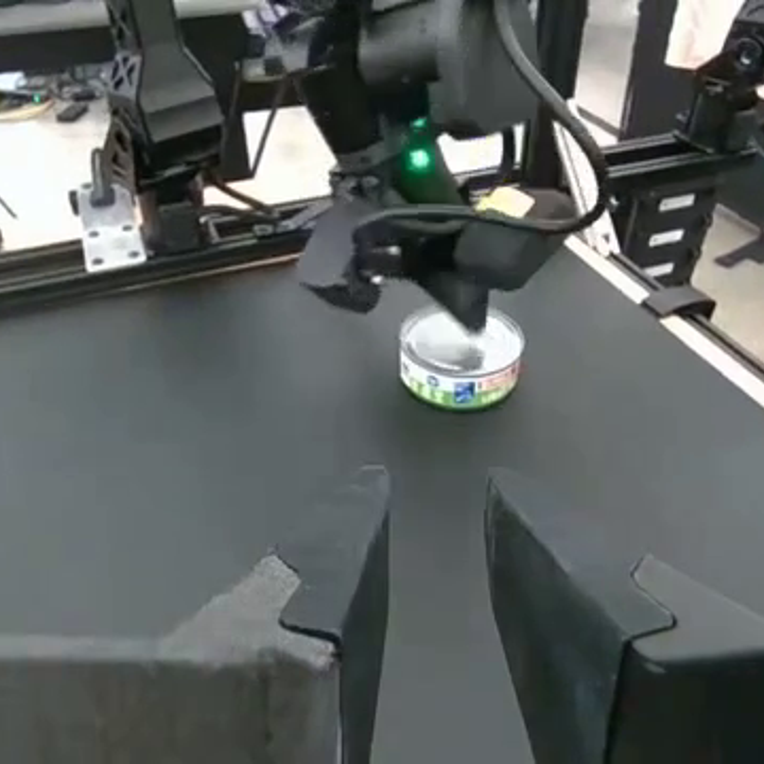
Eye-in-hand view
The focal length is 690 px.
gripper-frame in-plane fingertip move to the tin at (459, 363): right 4.7 cm, then down 8.7 cm
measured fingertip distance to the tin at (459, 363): 36.1 cm
